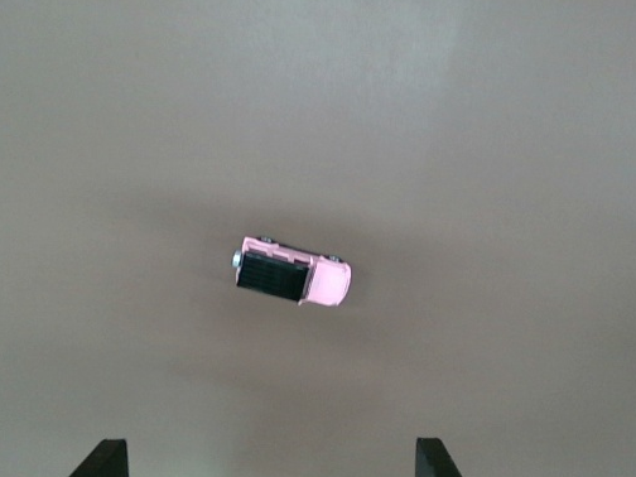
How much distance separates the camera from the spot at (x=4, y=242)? around 56.7 cm
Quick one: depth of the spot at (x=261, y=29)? around 50.9 cm
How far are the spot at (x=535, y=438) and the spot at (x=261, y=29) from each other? around 59.4 cm
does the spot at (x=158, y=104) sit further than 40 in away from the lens no
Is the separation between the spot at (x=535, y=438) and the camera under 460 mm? no
